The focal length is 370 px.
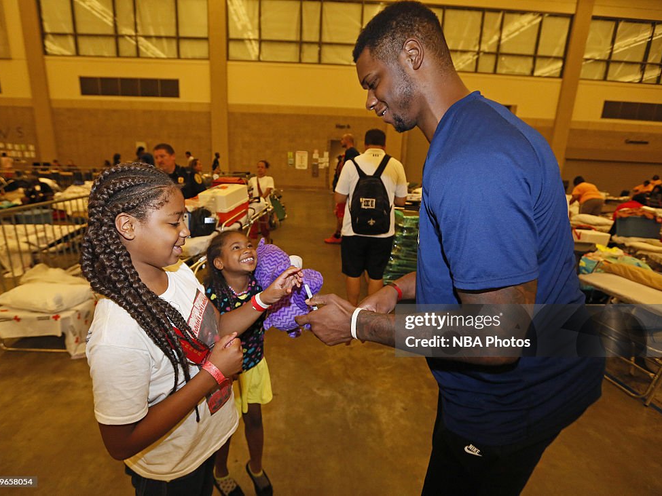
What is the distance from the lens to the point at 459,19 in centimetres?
1650

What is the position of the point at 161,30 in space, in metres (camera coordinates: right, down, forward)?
(-7.59, -9.75, 16.38)

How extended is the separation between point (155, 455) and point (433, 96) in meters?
1.73

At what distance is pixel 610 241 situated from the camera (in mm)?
6372

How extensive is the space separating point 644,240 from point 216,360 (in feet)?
23.6

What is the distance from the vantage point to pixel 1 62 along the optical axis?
54.7 ft

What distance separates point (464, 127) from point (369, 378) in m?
2.96

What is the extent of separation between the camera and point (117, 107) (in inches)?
681

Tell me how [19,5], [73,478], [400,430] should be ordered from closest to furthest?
[73,478]
[400,430]
[19,5]

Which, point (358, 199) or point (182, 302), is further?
point (358, 199)

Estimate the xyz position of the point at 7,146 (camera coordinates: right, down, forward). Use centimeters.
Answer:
(-1552, -485, 1743)

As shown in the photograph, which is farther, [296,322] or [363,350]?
[363,350]

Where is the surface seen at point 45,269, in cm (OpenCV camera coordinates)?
(-337, 26, 429)

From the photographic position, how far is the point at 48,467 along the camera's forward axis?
242cm

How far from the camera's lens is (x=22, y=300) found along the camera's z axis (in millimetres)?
3558

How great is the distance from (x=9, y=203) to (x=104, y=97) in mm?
13222

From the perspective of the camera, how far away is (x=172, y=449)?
4.78ft

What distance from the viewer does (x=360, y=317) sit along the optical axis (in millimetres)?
1397

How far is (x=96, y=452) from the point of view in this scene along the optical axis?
8.39ft

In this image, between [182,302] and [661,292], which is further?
[661,292]

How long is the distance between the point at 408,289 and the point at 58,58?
2153 cm

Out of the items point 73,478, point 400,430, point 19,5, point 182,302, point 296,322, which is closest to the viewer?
point 182,302

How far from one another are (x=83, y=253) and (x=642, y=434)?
409 centimetres
